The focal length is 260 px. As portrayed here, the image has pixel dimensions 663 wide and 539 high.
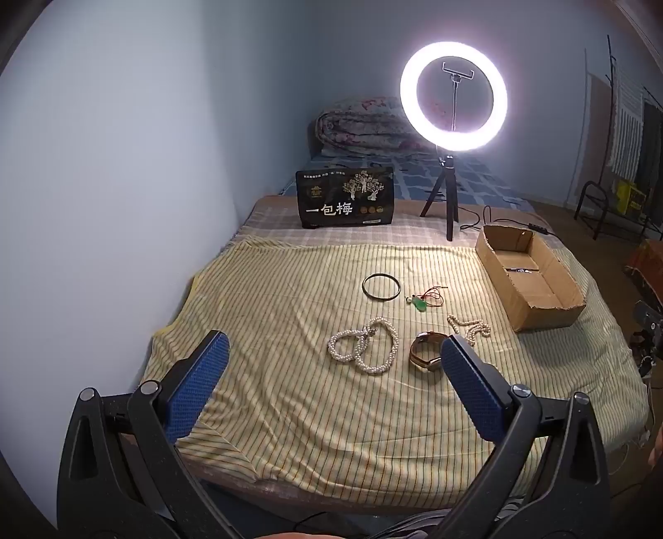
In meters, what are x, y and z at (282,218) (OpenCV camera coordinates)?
(-0.136, -0.119, 0.688)

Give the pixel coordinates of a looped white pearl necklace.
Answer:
(365,346)

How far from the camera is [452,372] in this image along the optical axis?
0.294 feet

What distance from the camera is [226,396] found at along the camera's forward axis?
11.46 inches

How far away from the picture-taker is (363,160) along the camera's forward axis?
3.930 feet

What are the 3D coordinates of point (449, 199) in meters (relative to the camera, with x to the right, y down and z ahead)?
(0.287, -0.152, 0.566)

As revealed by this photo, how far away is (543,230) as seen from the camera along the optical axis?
587 mm

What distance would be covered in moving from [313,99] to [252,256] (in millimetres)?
1148

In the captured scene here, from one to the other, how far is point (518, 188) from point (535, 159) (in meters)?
0.309

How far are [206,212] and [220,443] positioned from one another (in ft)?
1.505

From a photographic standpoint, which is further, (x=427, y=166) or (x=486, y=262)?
(x=427, y=166)

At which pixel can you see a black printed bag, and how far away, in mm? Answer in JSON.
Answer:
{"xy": [346, 199], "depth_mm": 608}

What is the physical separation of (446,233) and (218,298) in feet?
1.790

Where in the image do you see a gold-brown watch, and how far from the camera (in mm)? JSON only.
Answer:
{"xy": [427, 353], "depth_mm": 339}

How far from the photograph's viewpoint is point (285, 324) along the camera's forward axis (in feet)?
1.303

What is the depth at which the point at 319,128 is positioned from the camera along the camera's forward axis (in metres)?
1.180

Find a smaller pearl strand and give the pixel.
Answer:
(475, 325)

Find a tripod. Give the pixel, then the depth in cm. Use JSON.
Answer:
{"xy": [451, 200], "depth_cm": 56.5}

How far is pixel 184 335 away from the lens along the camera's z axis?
1.214ft

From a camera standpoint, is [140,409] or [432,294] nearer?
[140,409]

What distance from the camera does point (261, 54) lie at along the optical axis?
0.617 meters

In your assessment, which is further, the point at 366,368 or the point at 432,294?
the point at 432,294

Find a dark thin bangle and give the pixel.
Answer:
(381, 287)
